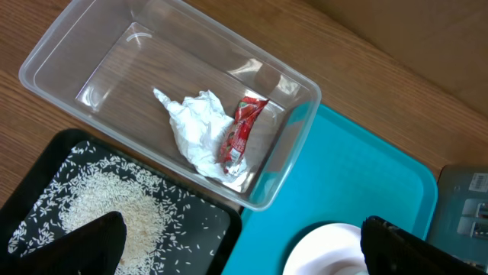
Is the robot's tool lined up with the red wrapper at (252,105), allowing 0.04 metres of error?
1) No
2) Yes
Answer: 1
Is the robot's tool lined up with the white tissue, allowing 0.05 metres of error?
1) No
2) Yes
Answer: 1
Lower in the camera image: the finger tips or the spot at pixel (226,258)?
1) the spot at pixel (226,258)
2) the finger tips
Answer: 1
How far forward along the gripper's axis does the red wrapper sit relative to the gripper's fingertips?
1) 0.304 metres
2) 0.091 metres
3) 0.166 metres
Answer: 1
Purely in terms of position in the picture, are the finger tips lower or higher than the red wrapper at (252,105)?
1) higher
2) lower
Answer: 2
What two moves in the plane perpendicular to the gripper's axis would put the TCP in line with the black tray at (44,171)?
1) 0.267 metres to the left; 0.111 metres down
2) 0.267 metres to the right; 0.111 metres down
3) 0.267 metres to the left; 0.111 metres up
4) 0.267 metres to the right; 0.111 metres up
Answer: 1
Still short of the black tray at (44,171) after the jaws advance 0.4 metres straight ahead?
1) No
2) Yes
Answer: 1
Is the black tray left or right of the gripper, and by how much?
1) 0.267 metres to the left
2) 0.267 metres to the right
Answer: 1
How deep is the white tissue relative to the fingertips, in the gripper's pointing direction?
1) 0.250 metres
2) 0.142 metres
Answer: 1
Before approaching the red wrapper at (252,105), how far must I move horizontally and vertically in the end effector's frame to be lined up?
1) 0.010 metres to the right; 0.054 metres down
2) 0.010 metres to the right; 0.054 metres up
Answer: 1
